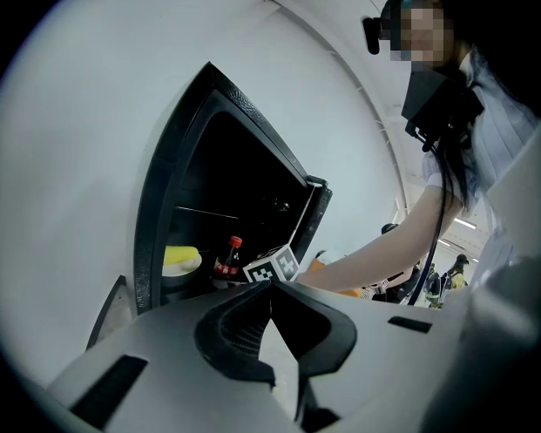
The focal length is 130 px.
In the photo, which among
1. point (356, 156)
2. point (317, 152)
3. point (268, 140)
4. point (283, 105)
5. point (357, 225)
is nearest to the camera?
point (268, 140)

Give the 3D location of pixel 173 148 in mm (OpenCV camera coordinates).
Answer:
(-87, -61, 95)

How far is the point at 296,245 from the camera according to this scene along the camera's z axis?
1.256 ft

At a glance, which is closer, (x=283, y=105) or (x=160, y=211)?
(x=160, y=211)

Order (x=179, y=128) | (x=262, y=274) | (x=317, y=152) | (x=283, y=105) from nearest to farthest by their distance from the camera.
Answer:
(x=179, y=128) < (x=262, y=274) < (x=283, y=105) < (x=317, y=152)

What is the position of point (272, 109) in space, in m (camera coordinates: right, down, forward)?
(0.014, -0.767, 0.783)

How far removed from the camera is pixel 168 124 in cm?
8.3

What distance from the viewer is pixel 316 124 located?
96.9 cm

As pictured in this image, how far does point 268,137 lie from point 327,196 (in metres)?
0.271

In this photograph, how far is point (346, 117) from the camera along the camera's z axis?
109.0 cm

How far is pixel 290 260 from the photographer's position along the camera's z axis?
0.803 ft

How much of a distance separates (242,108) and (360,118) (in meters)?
1.882

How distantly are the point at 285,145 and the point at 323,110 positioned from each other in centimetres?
121.5

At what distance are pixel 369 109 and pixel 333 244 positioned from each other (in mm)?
1937

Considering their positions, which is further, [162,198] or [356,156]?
[356,156]

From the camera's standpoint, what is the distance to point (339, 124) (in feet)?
3.528

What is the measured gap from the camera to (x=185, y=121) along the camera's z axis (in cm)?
9.1

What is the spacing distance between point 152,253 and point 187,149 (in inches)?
4.54

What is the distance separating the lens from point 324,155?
1.104 meters

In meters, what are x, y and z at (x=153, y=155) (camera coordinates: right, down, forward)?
(-0.102, -0.053, 0.086)

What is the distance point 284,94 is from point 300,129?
30.3 cm

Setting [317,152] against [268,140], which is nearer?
[268,140]

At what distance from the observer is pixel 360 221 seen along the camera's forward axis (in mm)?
1785
